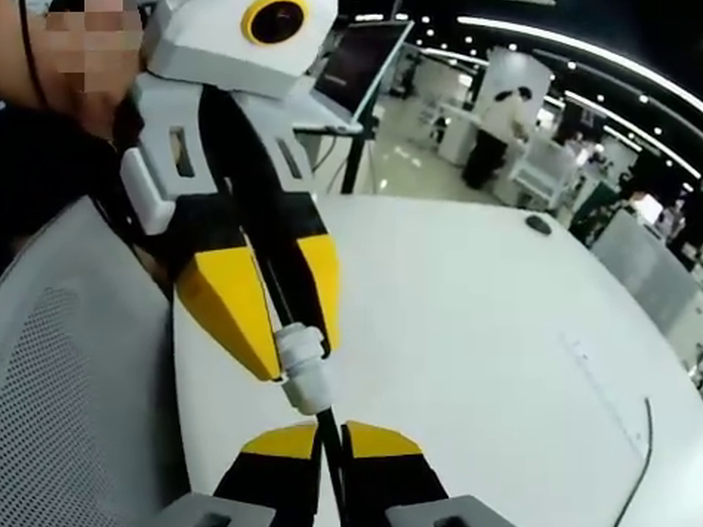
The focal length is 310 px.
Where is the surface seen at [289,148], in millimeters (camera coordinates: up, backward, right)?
(56, -144, -29)

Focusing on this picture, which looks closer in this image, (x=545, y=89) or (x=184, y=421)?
(x=184, y=421)

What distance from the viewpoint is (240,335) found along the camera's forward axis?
0.096 metres

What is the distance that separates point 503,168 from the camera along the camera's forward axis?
3.262 m

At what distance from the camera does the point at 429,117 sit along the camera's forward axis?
423.7 centimetres

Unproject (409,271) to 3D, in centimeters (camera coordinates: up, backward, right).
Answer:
(-1.3, -49.6, 9.2)

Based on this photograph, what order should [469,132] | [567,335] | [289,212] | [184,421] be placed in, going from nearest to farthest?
[289,212] → [184,421] → [567,335] → [469,132]

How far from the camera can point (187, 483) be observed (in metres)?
0.191

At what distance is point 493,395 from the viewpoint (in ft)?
1.098

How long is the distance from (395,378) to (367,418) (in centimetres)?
6.2

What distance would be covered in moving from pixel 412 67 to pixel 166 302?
19.892 feet

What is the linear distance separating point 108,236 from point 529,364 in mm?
554

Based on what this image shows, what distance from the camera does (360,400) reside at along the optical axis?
11.63 inches

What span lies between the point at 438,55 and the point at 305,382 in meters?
6.382

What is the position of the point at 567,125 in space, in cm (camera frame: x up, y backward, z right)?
(138.6, -237.9, 221.3)

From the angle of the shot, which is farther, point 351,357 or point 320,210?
point 320,210

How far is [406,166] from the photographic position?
3470 millimetres

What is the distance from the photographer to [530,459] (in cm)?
26.7

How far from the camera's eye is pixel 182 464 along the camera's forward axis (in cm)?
20.3

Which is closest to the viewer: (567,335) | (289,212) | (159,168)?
(159,168)

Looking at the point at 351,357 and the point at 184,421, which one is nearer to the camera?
the point at 184,421

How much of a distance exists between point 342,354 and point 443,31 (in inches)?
250.41

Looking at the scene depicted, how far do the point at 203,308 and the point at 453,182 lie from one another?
3728mm
